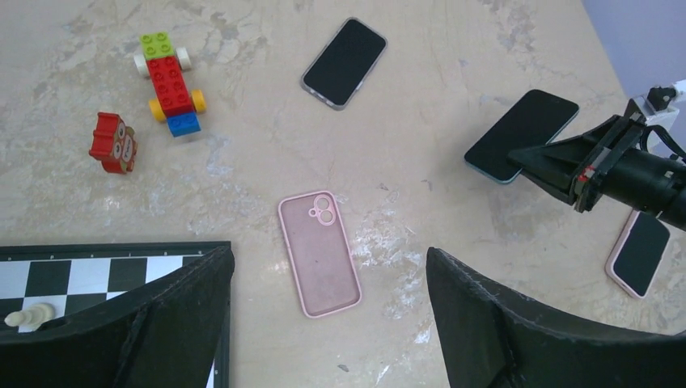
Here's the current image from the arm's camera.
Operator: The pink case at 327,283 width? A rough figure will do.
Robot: That'd be about 8 centimeters.
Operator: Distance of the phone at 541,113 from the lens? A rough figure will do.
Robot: 45 centimeters, roughly.
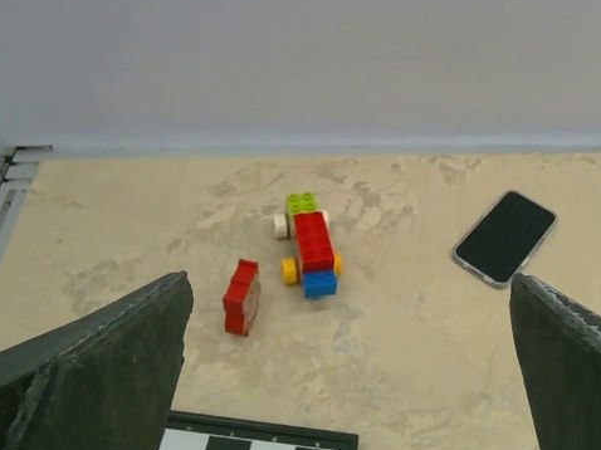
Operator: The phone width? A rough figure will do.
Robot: That'd be about 7 centimeters.
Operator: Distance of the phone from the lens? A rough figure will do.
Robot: 64 centimeters, roughly.
